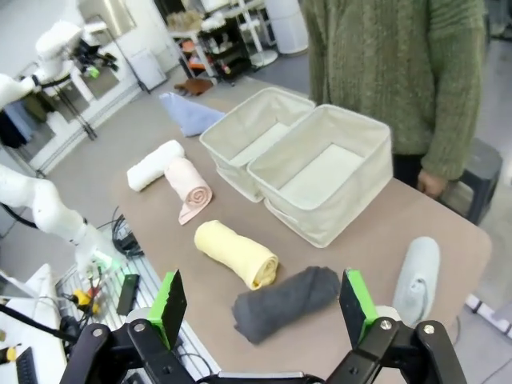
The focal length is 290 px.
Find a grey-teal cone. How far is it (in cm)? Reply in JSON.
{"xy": [417, 281], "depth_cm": 33.4}
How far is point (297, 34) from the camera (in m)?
2.96
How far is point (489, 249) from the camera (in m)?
0.48
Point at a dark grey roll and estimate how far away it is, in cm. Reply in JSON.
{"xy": [279, 303], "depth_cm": 51.0}
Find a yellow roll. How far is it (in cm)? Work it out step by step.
Location: (235, 252)
Endpoints: (227, 265), (248, 237)
Apparent size = √((248 - 227)² + (265 - 237)²) = 35 px
Physical size ≈ 7.6 cm
Distance = focal length · physical size / apparent size = 290 · 7.6 / 35 = 63.0 cm
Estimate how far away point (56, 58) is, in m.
0.74
